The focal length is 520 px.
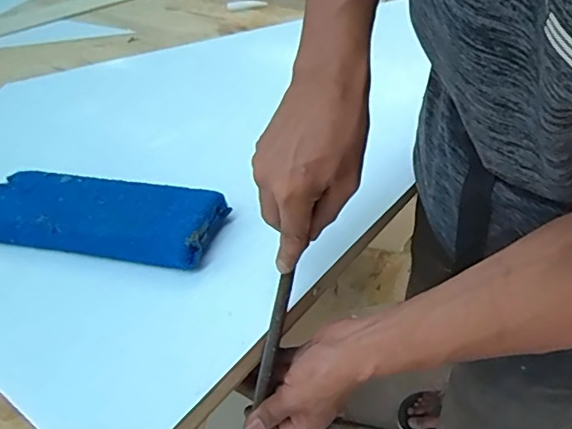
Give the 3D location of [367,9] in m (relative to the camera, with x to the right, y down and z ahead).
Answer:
(0.058, -0.145, 0.367)

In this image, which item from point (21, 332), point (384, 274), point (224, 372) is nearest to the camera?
point (224, 372)

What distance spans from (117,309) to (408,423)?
0.871 metres

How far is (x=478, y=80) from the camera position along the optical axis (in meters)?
0.278

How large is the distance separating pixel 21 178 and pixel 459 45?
1.642 feet

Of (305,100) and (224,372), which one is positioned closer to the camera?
(305,100)

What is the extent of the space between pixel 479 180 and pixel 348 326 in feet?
0.533

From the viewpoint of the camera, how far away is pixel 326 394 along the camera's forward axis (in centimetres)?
41.8

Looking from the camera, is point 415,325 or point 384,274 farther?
point 384,274

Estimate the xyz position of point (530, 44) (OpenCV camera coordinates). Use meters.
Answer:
(0.118, -0.082, 0.247)

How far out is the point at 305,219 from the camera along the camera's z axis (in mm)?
393

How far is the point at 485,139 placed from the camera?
30.8 centimetres

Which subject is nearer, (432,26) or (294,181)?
(432,26)

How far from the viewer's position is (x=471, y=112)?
0.994 feet

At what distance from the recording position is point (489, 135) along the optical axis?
30.3cm

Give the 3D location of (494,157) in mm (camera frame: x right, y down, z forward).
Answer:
(129, -35, 316)

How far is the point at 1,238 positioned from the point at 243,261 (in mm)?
253

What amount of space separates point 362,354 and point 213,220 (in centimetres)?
21.6

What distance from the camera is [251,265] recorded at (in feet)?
1.649

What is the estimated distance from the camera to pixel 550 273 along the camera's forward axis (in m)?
0.310

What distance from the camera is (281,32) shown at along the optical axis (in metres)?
1.076

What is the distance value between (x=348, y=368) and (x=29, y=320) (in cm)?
29.0

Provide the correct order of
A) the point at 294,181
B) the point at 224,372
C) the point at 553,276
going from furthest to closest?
the point at 224,372 → the point at 294,181 → the point at 553,276
